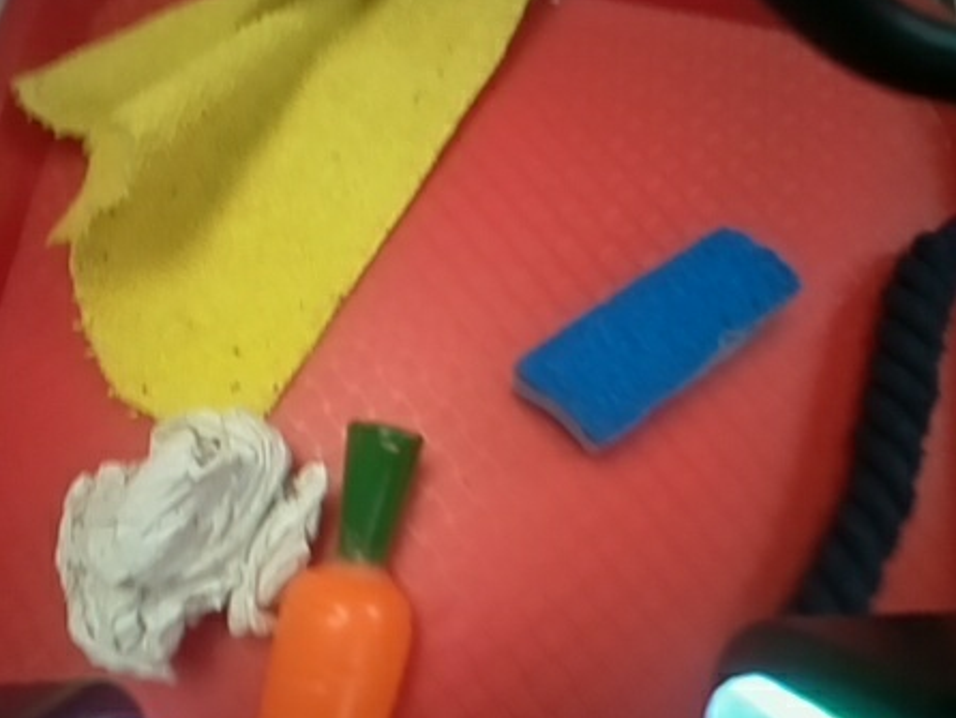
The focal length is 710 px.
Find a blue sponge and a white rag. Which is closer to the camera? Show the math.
Blue sponge: at (646, 341), depth ≈ 16.9 cm
White rag: at (193, 530), depth ≈ 14.0 cm
Compare the depths: 14.0 < 16.9
Closer: white rag
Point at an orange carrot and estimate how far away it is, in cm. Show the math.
Pixel: (341, 641)
Opposite edges: (266, 675), (395, 700)
Apparent size = √((395 - 266)² + (700 - 675)²) = 131 px
True size ≈ 2.8 cm
Depth = focal length · true size / apparent size = 710 · 2.8 / 131 = 15.2 cm
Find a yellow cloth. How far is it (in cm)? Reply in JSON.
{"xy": [266, 123], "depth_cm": 19.2}
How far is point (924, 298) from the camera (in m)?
0.179
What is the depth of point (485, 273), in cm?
19.3
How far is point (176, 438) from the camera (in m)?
0.137
